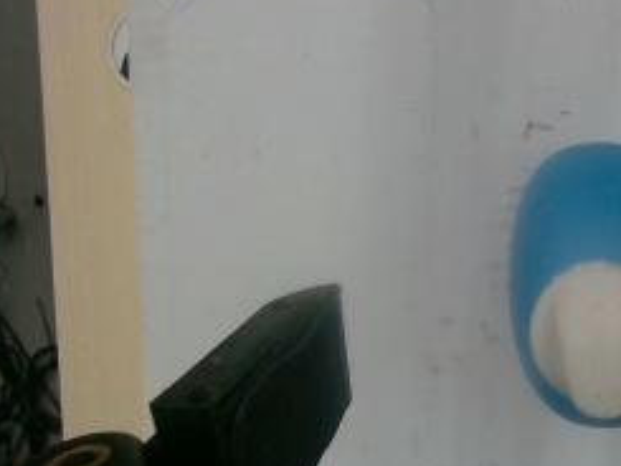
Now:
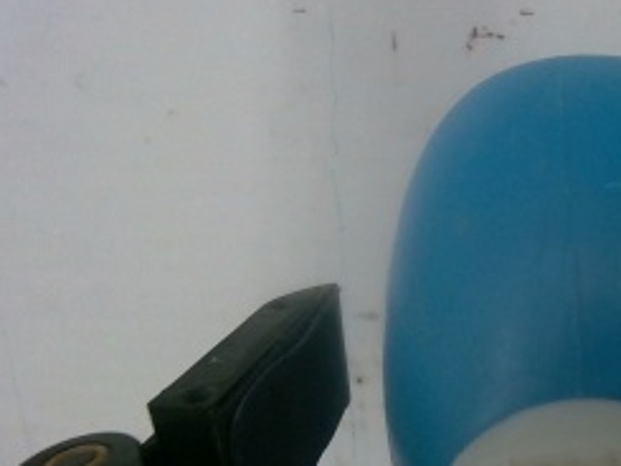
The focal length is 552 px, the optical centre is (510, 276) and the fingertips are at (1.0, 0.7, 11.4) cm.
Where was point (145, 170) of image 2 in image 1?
[295, 216]
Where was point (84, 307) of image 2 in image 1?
[236, 314]
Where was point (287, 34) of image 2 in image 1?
[404, 124]
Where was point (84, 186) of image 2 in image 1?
[250, 226]
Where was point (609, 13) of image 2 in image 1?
out of view
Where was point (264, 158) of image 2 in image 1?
[381, 207]
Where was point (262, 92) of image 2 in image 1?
[383, 162]
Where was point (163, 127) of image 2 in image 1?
[310, 186]
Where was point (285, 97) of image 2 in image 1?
[399, 166]
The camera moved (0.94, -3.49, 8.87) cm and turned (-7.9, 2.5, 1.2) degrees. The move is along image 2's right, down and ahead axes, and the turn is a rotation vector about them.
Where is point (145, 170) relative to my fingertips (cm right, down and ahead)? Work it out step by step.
Same point in image 1: (295, 216)
Lens distortion: small
Without the rotation = (295, 216) rotated by (7.9, -2.5, -1.2) degrees = (259, 140)
Shift in x = 259 - 145 = 114 px
Pixels from centre = 259 - 510 = -251 px
Depth = (focal length * move right - pixels from centre * move ahead) / shift = (552 * 0.94 - (-251) * 8.87) / 114 = (518.88 - (-2226.37)) / 114 = 2745.25 / 114 = 24.1 cm
Right of the camera ~ -16.1 cm
Down from the camera ~ -4.7 cm
From the fingertips = (right, down, depth) - fingertips = (-16.1, -4.7, 24.1) - (1.0, 0.7, 11.4) = (-17.1, -5.4, 12.7) cm
Is that point where the fingertips would close? no
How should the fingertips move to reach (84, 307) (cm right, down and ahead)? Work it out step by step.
Same point in image 1: (236, 314)
Lens distortion: small
Without the rotation = (236, 314) rotated by (7.9, -2.5, -1.2) degrees = (206, 244)
Shift in x = 206 - 84 = 122 px
Pixels from centre = 206 - 510 = -304 px
Depth = (focal length * move right - pixels from centre * move ahead) / shift = (552 * 0.94 - (-304) * 8.87) / 122 = (518.88 - (-2696.48)) / 122 = 3215.36 / 122 = 26.4 cm
Right of the camera ~ -20.6 cm
Down from the camera ~ 1.5 cm
From the fingertips = (right, down, depth) - fingertips = (-20.6, 1.5, 26.4) - (1.0, 0.7, 11.4) = (-21.6, 0.8, 15.0) cm
Is that point where the fingertips would close? no
